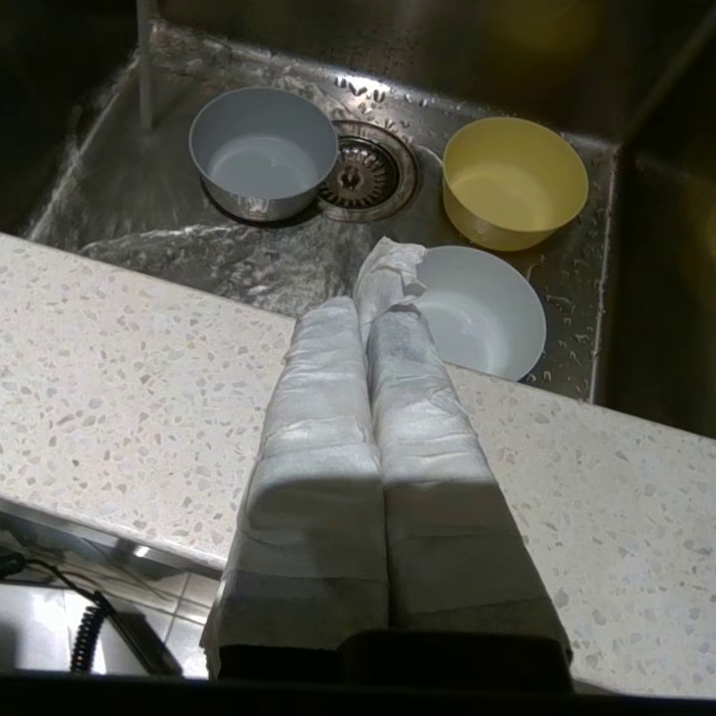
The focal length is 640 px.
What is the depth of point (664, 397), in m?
0.39
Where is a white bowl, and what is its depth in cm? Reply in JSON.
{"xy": [477, 304], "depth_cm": 49.6}
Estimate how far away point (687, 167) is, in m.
0.45
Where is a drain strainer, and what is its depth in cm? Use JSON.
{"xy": [367, 190], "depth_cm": 55.0}
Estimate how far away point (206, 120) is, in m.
0.54
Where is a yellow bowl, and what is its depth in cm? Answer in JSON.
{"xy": [513, 165], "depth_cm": 55.2}
